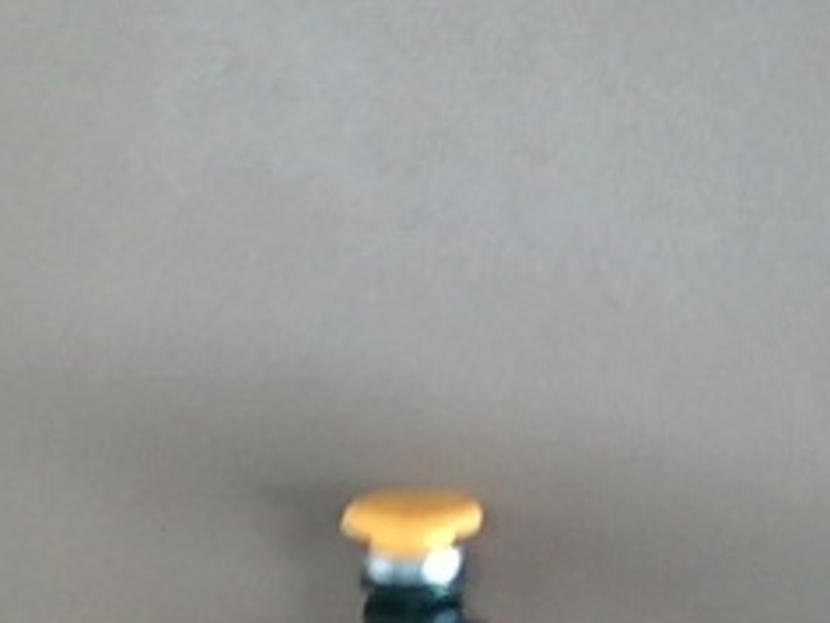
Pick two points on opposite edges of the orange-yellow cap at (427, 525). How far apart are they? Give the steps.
Actual size: about 3.7 cm
Opposite edges: (341, 525), (478, 525)
Apparent size = 478 - 341 = 137 px
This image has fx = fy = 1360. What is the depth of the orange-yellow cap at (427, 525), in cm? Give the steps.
Depth = focal length * actual size / apparent size = 1360 * 3.7 / 137 = 36.7 cm
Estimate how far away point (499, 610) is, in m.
0.397
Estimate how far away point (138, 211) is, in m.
0.393
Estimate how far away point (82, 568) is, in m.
0.406
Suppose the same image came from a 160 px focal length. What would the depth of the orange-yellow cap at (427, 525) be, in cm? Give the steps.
Depth = focal length * actual size / apparent size = 160 * 3.7 / 137 = 4.3 cm
